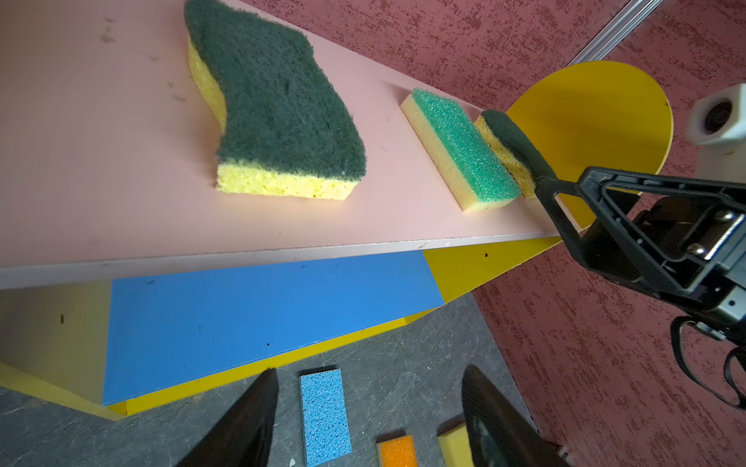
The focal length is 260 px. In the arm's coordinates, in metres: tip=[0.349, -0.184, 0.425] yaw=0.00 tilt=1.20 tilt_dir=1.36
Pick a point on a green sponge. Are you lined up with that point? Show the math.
Green sponge: pixel (291, 148)
Going straight down, the gripper lands at: (357, 388)
Offset right in the picture ≈ -0.046 m
Offset up in the picture ≈ 0.079 m
Picture right, in the arm's axes = (cos(yaw), sin(yaw)) = (cos(0.00), sin(0.00)) = (1.000, 0.000)
Picture up, in the arm's axes = (-sin(yaw), cos(yaw)) = (0.000, 1.000)
Move = offset right * picture right + offset up * picture up = -0.046 * (1.000, 0.000) + 0.079 * (0.000, 1.000) = (-0.046, 0.079) m
Goal = tip + move = (0.349, -0.184) + (-0.046, 0.079) = (0.303, -0.105) m
Length of the move = sqrt((-0.046)^2 + 0.079^2) = 0.091 m
Lined up (within 0.02 m)? 0.091 >= 0.02, so no
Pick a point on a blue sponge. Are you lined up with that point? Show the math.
Blue sponge: pixel (322, 396)
Going straight down, the gripper lands at: (357, 388)
Offset right in the picture ≈ 0.127 m, ignoring height (the point only appears left of the landing spot because of the viewpoint)
Offset up in the picture ≈ 0.059 m, ignoring height (the point only appears below the landing spot because of the viewpoint)
Picture right, in the arm's axes = (cos(yaw), sin(yaw)) = (cos(0.00), sin(0.00)) = (1.000, 0.000)
Picture up, in the arm's axes = (-sin(yaw), cos(yaw)) = (0.000, 1.000)
Move = offset right * picture right + offset up * picture up = 0.127 * (1.000, 0.000) + 0.059 * (0.000, 1.000) = (0.127, 0.059) m
Goal = tip + move = (0.349, -0.184) + (0.127, 0.059) = (0.476, -0.125) m
Length of the move = sqrt(0.127^2 + 0.059^2) = 0.140 m
Lined up (within 0.02 m)? 0.140 >= 0.02, so no
